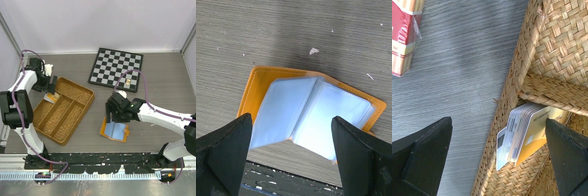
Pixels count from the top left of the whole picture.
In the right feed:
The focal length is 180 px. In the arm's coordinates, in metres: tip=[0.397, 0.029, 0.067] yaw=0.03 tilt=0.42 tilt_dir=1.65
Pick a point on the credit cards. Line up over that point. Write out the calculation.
Credit cards: at (524, 131)
Spot straight below the gripper: (497, 114)
Offset right in the image ≈ 0.021 m
Offset up in the image ≈ 0.001 m
Image right, in the arm's axes = (cos(yaw), sin(yaw)) = (cos(0.03), sin(0.03)) = (1.000, 0.030)
Image up, in the arm's axes = (-sin(yaw), cos(yaw)) = (-0.030, 1.000)
Move = offset right · image right + offset up · image up = 0.021 · (1.000, 0.030) + 0.001 · (-0.030, 1.000) = (0.021, 0.002) m
Goal = tip + move = (0.397, 0.029) + (0.021, 0.002) = (0.418, 0.031) m
Distance to move = √(0.021² + 0.002²) = 0.021 m
Lined up to begin with (within 0.02 m)? 0.021 ≥ 0.02, so no
